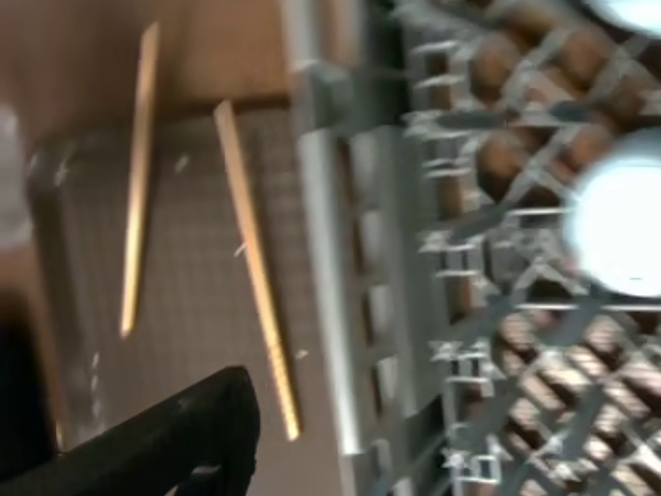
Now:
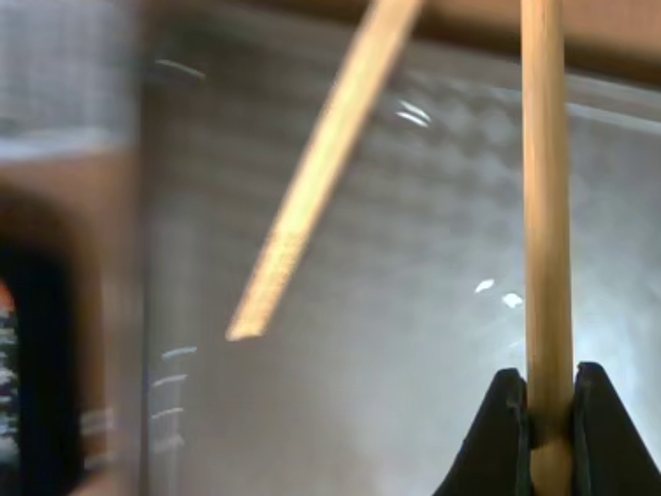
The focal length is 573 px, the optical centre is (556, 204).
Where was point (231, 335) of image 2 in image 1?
[123, 336]
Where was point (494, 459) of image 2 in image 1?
on the gripper
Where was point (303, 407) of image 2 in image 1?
[171, 368]
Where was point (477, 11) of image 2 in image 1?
[196, 99]
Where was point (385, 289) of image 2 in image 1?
[193, 272]
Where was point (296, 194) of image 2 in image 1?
[136, 232]
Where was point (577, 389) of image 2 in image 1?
on the gripper
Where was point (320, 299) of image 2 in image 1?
[163, 292]
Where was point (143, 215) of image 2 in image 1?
[60, 276]
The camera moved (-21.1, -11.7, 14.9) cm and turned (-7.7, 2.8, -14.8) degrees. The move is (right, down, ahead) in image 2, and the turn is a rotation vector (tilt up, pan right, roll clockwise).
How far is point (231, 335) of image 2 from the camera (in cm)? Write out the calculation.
In image 1: (123, 336)
Lens distortion: too large to triangulate
Estimated depth ~ 29.3 cm
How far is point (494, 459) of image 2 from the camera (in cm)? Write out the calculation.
In image 1: it moves with the camera, so can't triangulate
Estimated depth ~ 6.7 cm
